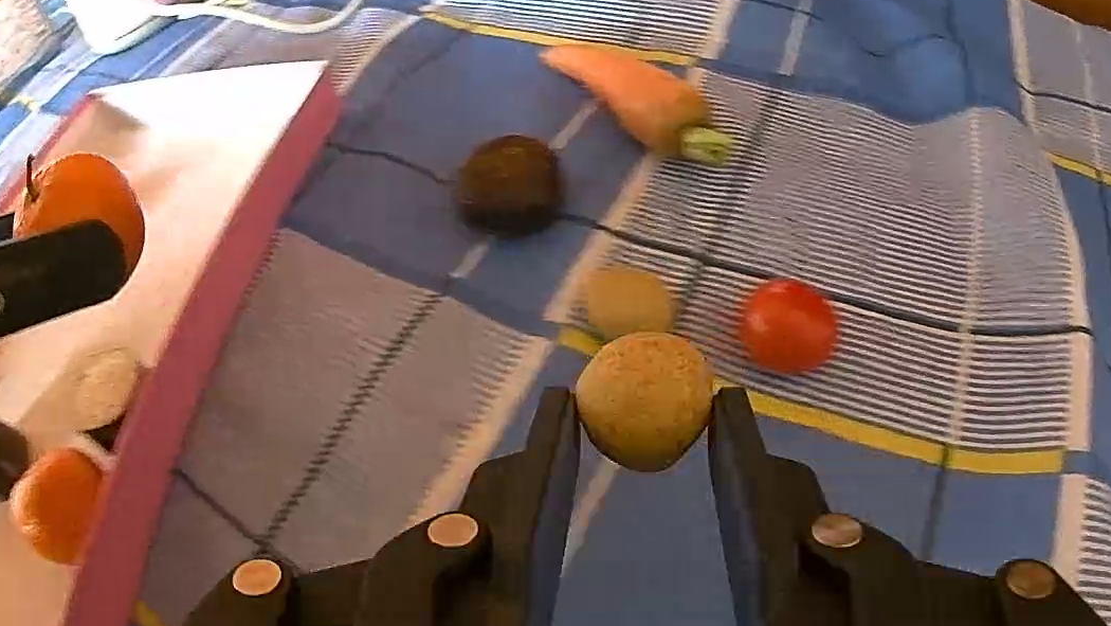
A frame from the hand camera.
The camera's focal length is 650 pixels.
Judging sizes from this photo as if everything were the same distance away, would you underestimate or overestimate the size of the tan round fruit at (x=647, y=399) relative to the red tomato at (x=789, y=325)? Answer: Overestimate
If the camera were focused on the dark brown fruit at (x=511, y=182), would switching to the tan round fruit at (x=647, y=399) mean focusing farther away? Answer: No
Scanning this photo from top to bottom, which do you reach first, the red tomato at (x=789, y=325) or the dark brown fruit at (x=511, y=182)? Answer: The dark brown fruit
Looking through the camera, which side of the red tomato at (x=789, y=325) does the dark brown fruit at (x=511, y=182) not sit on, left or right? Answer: Right
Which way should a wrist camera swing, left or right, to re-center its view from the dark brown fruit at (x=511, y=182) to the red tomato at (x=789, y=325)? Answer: Right
